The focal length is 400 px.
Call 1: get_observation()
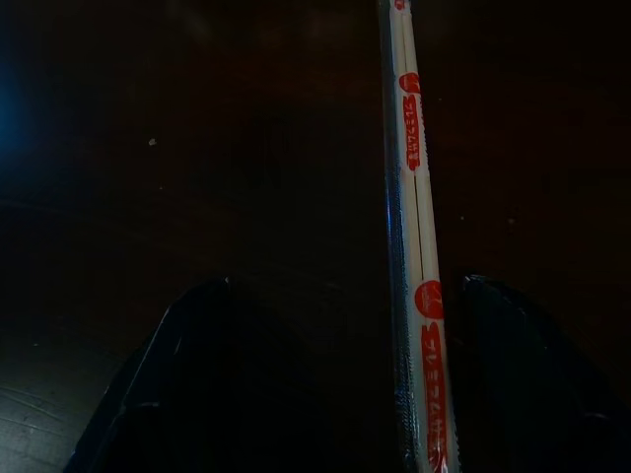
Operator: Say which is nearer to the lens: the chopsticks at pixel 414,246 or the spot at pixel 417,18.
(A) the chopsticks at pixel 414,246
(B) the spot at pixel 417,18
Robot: (A)
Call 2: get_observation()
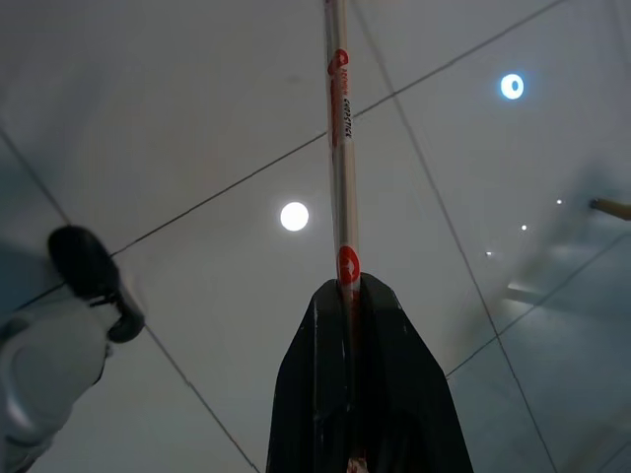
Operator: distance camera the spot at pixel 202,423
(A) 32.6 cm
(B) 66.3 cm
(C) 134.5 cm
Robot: (B)
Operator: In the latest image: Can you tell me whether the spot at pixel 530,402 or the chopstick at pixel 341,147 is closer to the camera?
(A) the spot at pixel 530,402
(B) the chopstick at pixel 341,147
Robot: (B)
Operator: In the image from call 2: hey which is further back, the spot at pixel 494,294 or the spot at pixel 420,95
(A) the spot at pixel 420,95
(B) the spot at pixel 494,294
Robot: (B)
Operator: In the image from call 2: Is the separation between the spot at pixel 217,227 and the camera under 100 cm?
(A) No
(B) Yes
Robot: (B)
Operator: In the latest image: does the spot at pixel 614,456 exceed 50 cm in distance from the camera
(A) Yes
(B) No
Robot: (A)
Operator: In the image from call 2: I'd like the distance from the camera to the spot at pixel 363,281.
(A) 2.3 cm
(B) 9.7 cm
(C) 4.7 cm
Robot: (B)
